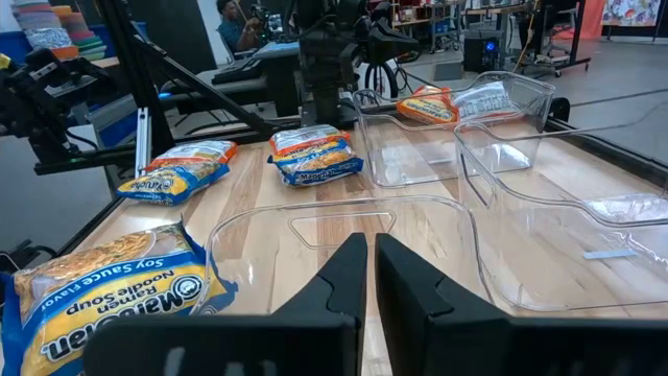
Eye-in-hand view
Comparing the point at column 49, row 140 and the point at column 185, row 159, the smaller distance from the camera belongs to the point at column 185, row 159.
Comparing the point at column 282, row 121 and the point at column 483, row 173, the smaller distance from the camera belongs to the point at column 483, row 173.
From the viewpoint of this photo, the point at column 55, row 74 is 703 millimetres away.
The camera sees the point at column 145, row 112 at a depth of 737 millimetres.
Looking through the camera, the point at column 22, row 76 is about 665 millimetres away.
